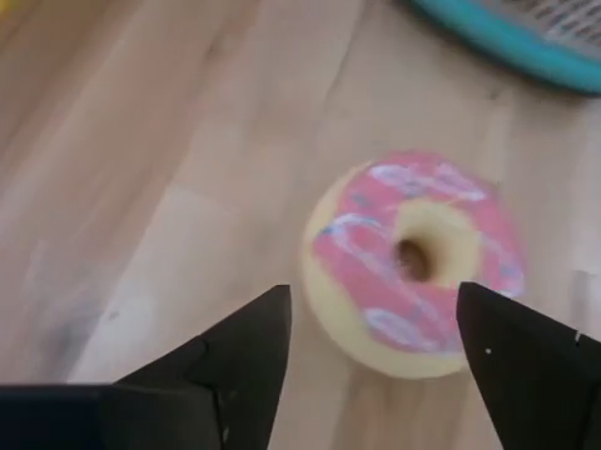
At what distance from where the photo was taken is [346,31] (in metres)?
0.197

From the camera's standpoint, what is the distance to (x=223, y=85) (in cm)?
17.6

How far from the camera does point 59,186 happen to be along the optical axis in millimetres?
152

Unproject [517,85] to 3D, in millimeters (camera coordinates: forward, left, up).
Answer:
(208, -118, 76)

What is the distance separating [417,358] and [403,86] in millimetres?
129

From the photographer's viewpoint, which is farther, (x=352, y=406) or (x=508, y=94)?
(x=508, y=94)

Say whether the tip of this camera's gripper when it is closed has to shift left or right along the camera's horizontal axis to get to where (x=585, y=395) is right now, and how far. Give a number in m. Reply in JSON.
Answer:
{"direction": "right", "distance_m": 0.021}

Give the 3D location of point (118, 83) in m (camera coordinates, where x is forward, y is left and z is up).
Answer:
(0.168, 0.071, 0.056)

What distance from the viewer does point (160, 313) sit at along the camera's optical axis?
0.476 feet

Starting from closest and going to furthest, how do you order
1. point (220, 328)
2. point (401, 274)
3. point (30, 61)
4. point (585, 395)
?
point (585, 395), point (220, 328), point (401, 274), point (30, 61)

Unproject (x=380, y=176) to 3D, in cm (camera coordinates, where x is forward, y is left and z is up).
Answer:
(14.3, -2.9, 1.7)

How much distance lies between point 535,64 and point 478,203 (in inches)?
3.75

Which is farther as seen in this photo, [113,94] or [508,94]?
[508,94]

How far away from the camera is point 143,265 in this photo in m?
0.149

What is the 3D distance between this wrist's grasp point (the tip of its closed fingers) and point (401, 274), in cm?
3.2

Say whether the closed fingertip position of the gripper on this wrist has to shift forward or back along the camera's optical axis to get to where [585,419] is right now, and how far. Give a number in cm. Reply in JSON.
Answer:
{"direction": "back", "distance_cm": 5.2}

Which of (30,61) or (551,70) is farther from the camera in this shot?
(551,70)

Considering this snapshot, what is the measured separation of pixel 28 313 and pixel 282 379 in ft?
0.309

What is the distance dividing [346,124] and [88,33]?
11.1 cm

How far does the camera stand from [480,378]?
9.0 centimetres

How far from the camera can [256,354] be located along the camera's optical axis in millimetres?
74

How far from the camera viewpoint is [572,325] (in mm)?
170

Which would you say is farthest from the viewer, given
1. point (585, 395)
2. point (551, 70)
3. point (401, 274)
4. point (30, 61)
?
point (551, 70)

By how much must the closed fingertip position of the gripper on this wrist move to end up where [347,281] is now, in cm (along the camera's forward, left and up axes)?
(2.2, 0.6, 0.2)

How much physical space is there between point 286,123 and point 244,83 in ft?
0.082

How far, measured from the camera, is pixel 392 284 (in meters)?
0.133

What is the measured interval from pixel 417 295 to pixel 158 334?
8.9 centimetres
